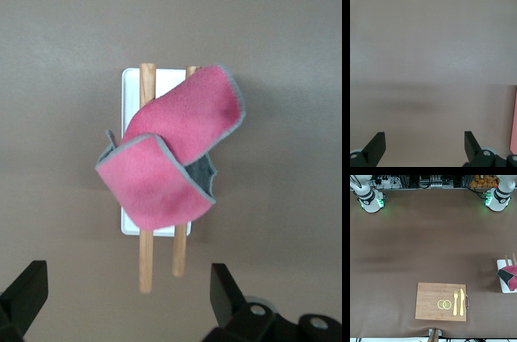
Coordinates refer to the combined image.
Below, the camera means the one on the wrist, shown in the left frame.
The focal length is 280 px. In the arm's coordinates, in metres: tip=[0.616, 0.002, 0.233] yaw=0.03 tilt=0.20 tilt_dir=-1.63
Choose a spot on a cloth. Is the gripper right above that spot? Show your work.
Cloth: at (171, 159)
Where the gripper would land: (138, 206)
Offset right in the image: about 0.030 m
Offset up in the image: about 0.047 m
Image right, in the arm's axes = (cos(yaw), sin(yaw)) = (cos(0.03), sin(0.03)) = (1.000, 0.030)
Image up, in the arm's axes = (-sin(yaw), cos(yaw)) = (-0.030, 1.000)
Move = offset right * image right + offset up * image up = 0.030 * (1.000, 0.030) + 0.047 * (-0.030, 1.000) = (0.029, 0.048) m
New position = tip + move = (0.616, 0.002) + (0.029, 0.048) = (0.645, 0.050) m
Length of the move = sqrt(0.029^2 + 0.048^2) = 0.056 m
Lined up (within 0.02 m)? 0.056 >= 0.02, so no
